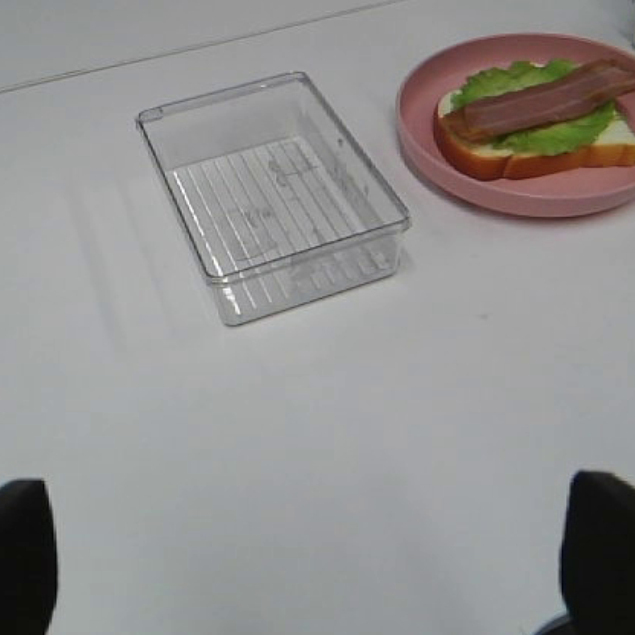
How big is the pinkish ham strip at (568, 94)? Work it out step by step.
True size: about 14.6 cm
Endpoints: (455, 132), (631, 74)
Size in the image = sqrt((631 - 455)^2 + (132 - 74)^2) = 185 px
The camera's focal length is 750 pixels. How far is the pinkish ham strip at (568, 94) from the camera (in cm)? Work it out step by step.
Depth = focal length * true size / size in the image = 750 * 14.6 / 185 = 59.2 cm
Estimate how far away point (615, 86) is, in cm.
56.3
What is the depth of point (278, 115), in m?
0.587
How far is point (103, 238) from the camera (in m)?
0.534
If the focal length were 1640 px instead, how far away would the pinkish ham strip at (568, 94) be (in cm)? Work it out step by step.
Depth = focal length * true size / size in the image = 1640 * 14.6 / 185 = 129.4 cm
